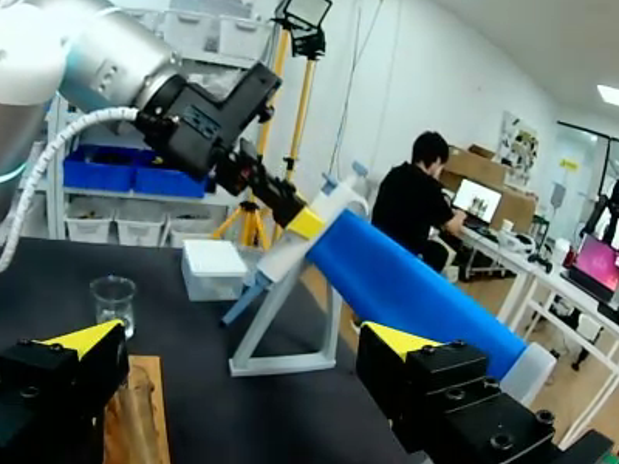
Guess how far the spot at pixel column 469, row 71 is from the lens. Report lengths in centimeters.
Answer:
302.5
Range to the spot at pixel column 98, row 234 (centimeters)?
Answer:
168.5
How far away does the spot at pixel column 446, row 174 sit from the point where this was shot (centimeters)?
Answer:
316.5
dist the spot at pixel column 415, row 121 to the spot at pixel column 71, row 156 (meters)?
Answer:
2.909
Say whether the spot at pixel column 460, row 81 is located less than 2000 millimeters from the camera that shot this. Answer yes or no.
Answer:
No.
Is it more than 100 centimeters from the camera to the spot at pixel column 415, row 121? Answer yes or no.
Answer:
Yes.
